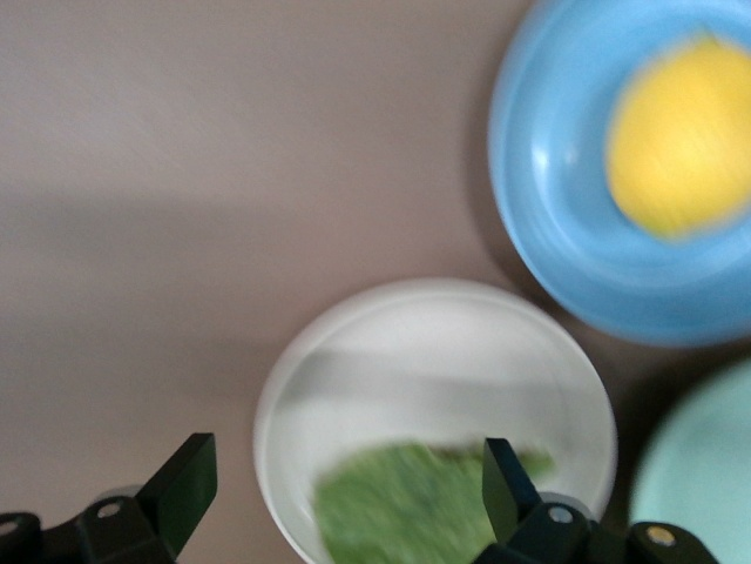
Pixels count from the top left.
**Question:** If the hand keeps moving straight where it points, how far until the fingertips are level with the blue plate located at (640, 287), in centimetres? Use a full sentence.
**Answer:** For the fingertips to be even with the blue plate located at (640, 287), the arm must advance 8.4cm.

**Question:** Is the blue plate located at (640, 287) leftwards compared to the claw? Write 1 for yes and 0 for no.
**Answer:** 0

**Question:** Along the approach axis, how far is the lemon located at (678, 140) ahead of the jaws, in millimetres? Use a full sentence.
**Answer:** Depth-wise, along the approach, the lemon located at (678, 140) lies in front of the fingers by 57mm.

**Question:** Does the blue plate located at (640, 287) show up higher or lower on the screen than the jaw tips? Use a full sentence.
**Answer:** In the picture, the blue plate located at (640, 287) appears higher than the jaw tips.

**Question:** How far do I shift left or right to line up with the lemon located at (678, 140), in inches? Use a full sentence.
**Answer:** The lateral move that lines the hand up with the lemon located at (678, 140) is 5.9in right.

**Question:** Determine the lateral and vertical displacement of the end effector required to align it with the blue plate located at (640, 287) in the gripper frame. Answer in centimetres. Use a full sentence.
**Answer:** Aligning the claw with the blue plate located at (640, 287) in the gripper frame takes 15.0cm right and 5.5cm up.

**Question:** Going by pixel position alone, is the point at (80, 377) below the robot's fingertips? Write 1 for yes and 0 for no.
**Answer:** 0.

